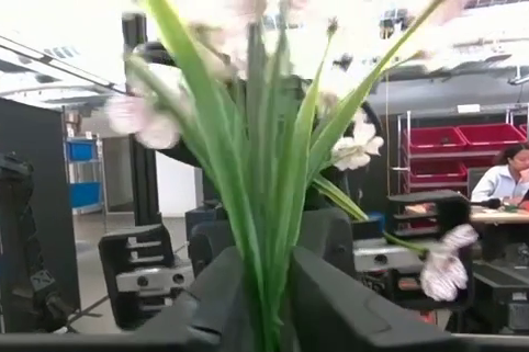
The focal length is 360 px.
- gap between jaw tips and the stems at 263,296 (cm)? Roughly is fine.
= 1
